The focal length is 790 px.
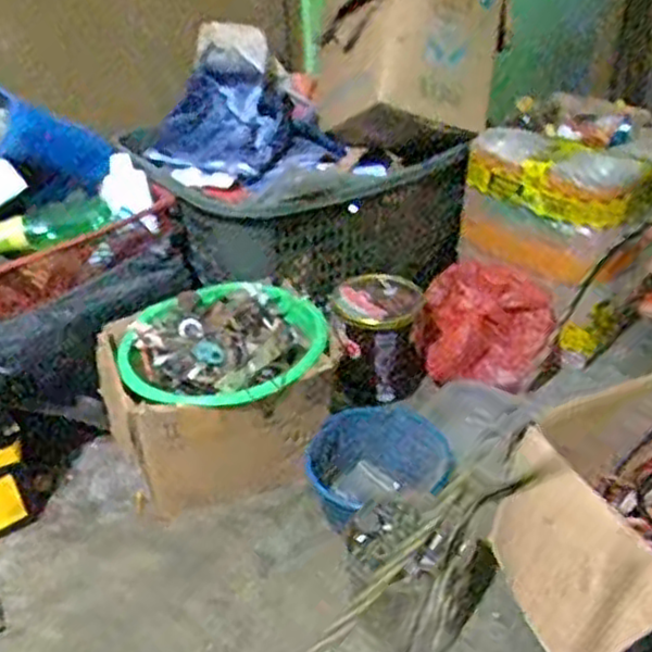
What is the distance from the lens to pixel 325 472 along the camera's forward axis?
3.533 feet

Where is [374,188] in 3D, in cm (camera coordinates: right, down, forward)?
(8.4, -23.7, 138.8)

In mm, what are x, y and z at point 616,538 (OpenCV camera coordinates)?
(310, 227, 832)

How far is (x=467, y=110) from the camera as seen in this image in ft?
4.171

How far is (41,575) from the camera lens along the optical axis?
98.9 cm

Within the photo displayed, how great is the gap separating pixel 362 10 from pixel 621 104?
0.467m

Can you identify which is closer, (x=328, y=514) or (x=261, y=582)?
(x=261, y=582)

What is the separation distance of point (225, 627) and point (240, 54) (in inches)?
37.67

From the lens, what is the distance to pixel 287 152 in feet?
4.506

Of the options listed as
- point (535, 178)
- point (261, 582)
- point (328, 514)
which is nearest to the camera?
point (261, 582)

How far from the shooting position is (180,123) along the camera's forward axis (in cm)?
141.6

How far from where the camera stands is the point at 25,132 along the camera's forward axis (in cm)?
113.3

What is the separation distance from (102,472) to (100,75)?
0.689 meters

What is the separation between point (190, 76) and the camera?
1.419 meters

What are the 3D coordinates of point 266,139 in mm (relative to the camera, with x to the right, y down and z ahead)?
(-102, -321, 1388)

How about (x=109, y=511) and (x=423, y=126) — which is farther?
(x=423, y=126)

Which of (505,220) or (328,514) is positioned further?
(505,220)

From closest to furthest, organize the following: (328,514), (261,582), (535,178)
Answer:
(261,582)
(328,514)
(535,178)

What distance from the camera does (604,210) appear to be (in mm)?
1153

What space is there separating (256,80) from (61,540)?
0.833m

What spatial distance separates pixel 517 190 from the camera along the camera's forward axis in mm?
1232

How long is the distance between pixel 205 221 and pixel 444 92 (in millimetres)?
429

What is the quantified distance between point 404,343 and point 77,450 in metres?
0.509
